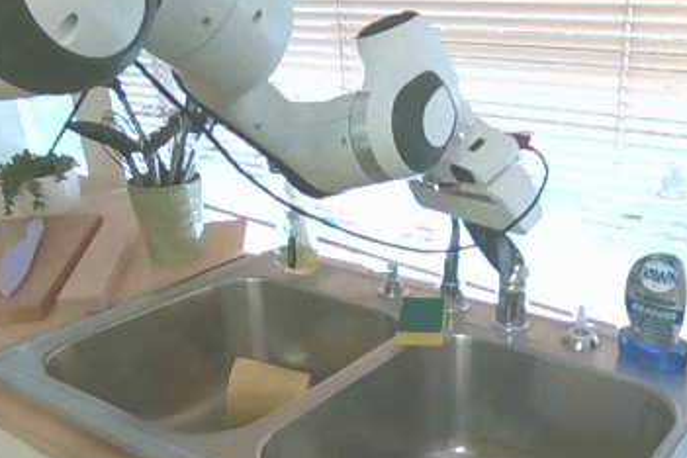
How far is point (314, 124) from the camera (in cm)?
75.2
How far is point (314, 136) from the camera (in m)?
0.750
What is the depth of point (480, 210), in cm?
87.1
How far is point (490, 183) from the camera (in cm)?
81.0
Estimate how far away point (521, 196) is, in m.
0.819
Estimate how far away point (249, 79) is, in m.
0.578
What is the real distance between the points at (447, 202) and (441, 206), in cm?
2.0
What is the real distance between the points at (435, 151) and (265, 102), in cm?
16.3
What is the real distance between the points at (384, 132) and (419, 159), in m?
0.042
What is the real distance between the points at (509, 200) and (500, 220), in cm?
4.4
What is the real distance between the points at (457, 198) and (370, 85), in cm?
20.2
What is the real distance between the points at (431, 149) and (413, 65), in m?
0.087
